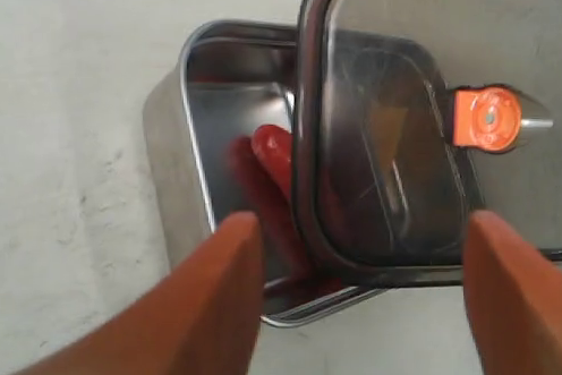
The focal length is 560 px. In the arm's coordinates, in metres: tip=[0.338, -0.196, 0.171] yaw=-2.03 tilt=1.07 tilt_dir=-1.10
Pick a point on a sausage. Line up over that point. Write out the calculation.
Sausage: at (274, 167)
Spot straight below the gripper: (31, 304)
Gap right in the image ≈ 0.105 m
Gap up in the image ≈ 0.080 m
Image right, in the arm's axes = (cos(yaw), sin(yaw)) = (cos(-2.03), sin(-2.03)) = (-0.443, -0.896)
Image up, in the arm's axes = (-sin(yaw), cos(yaw)) = (0.896, -0.443)
Move = gap right × image right + gap up × image up = 0.105 × (-0.443, -0.896) + 0.080 × (0.896, -0.443) = (0.025, -0.130) m
Target = tip + move = (0.338, -0.196) + (0.025, -0.130) = (0.363, -0.326) m
Length of the move = √(0.025² + (-0.130)²) = 0.132 m
Lined up to begin with (within 0.02 m)? 0.132 ≥ 0.02, so no
